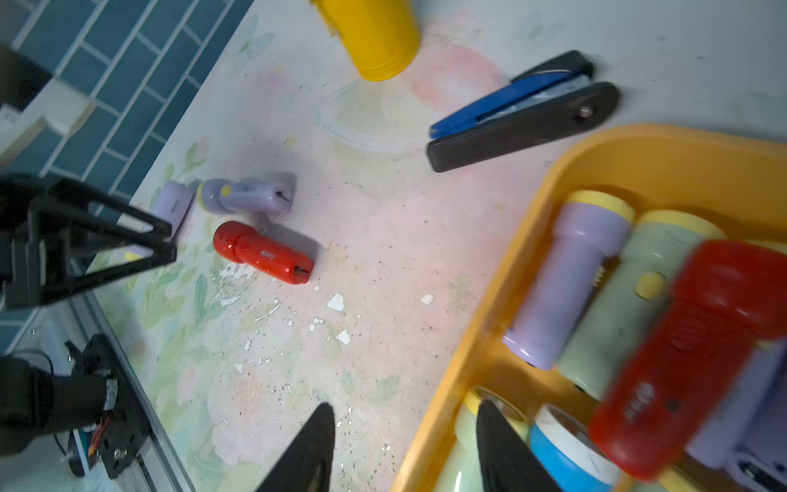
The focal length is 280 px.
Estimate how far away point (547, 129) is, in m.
0.24
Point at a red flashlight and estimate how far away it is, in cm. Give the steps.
Pixel: (242, 244)
Opposite edges: (215, 233), (311, 271)
Apparent span = √((311 − 215)² + (271 − 233)²) = 103 px
Real span ≈ 12.4 cm
Depth = focal length × real span / apparent span = 280 × 12.4 / 103 = 33.7 cm
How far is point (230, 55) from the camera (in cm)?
50.8
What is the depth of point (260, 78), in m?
0.46
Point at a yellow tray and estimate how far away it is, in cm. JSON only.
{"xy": [717, 176], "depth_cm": 16.5}
